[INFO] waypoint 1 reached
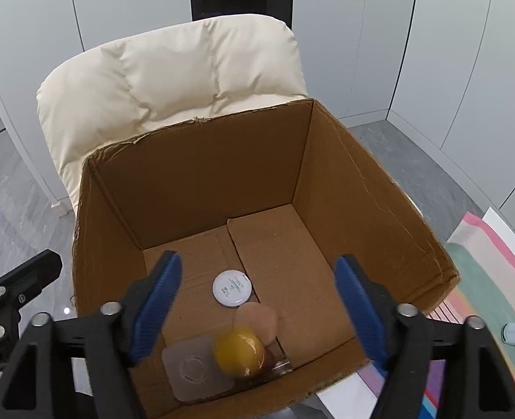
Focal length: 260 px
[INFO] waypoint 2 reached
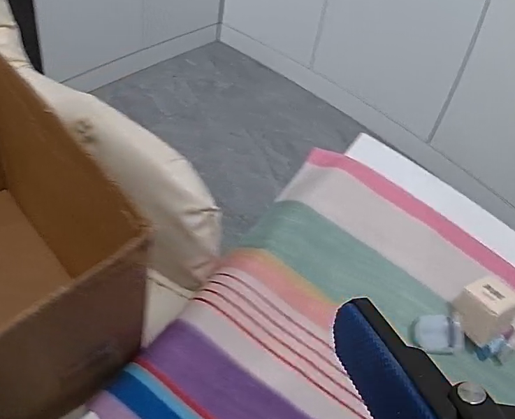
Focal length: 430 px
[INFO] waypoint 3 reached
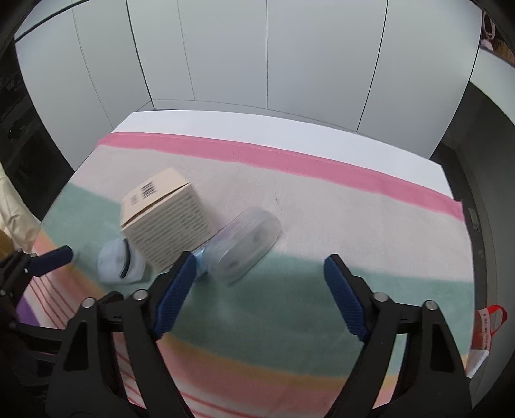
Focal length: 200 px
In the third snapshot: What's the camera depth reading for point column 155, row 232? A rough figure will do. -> 10 centimetres.
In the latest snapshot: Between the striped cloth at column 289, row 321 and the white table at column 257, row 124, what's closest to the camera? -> The striped cloth.
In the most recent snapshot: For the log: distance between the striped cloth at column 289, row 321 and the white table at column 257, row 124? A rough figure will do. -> 22 centimetres.
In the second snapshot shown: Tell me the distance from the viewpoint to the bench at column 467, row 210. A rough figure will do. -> 53 centimetres.
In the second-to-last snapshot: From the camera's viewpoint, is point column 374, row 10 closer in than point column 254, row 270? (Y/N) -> N.
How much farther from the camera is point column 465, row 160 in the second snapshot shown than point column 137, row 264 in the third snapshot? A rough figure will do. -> 108 centimetres.
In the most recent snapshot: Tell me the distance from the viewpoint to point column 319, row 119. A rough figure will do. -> 88 centimetres.
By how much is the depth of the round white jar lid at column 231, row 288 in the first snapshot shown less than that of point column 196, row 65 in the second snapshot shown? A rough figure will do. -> 110 centimetres.
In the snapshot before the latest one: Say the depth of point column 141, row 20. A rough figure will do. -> 124 centimetres.
